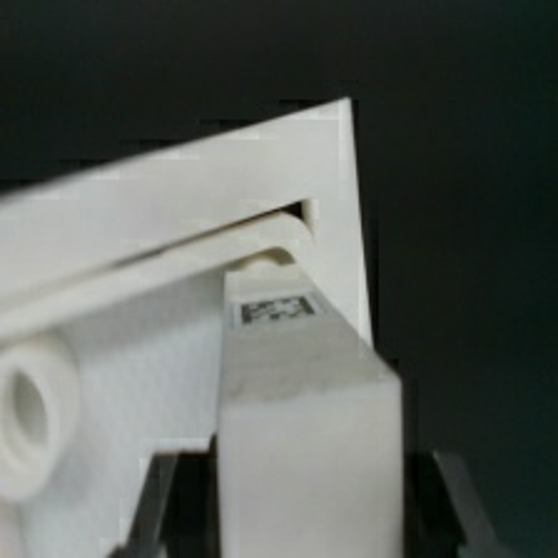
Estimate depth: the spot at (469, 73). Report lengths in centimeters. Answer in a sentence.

The spot at (469, 73) has a depth from the camera of 19.5 cm.

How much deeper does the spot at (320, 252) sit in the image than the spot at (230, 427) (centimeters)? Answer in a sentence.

Measured from the camera, the spot at (320, 252) sits behind the spot at (230, 427) by 10.3 cm.

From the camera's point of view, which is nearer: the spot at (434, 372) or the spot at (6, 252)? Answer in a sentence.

Measured from the camera, the closer of the spot at (434, 372) and the spot at (6, 252) is the spot at (6, 252).

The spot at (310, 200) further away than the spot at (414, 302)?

No.

